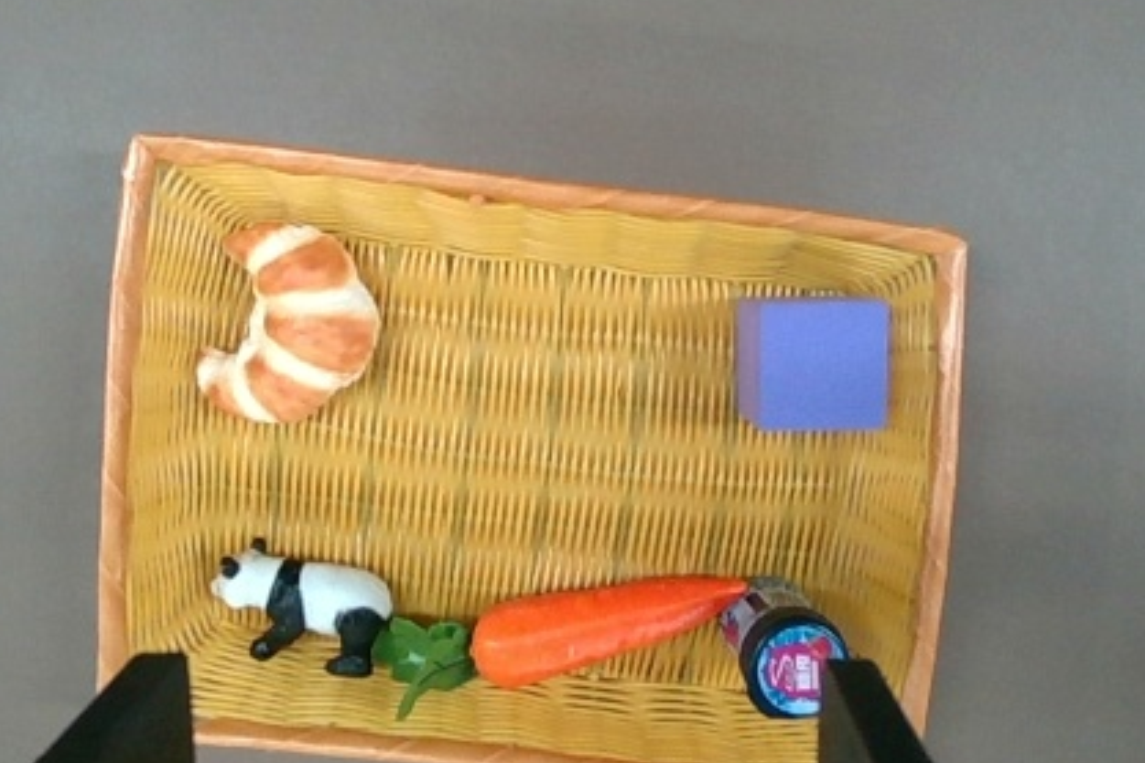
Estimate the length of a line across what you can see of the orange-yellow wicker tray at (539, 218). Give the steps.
True size ≈ 39.6 cm
Opposite edges: (104, 430), (950, 524)
Size in the image = √((950 − 104)² + (524 − 430)²) = 851 px
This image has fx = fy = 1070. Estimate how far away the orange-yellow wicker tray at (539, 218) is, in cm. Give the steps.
Distance = focal length × true size / size in the image = 1070 × 39.6 / 851 = 49.8 cm
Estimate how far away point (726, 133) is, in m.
0.56
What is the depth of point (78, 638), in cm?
55.9
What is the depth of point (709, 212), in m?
0.49
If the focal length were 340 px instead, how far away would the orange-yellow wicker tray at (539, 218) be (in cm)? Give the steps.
Distance = focal length × true size / size in the image = 340 × 39.6 / 851 = 15.8 cm
